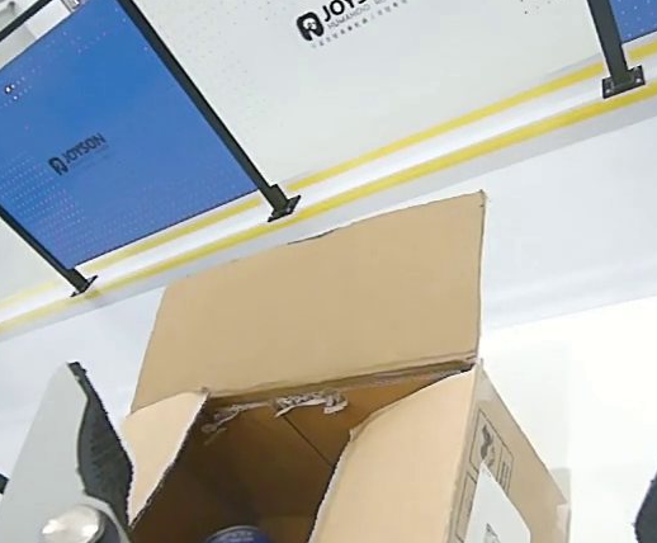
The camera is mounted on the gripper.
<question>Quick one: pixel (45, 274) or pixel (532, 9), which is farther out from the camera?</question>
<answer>pixel (45, 274)</answer>
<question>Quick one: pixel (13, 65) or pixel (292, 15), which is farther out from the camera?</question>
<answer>pixel (13, 65)</answer>
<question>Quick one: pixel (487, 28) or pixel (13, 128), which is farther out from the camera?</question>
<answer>pixel (13, 128)</answer>
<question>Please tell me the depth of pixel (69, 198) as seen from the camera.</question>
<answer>approx. 3.07 m</answer>
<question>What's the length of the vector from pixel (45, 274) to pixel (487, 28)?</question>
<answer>approx. 2.50 m</answer>
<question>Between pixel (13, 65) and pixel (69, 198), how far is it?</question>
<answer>approx. 0.65 m</answer>
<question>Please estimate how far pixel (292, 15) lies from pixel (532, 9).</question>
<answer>approx. 0.82 m</answer>
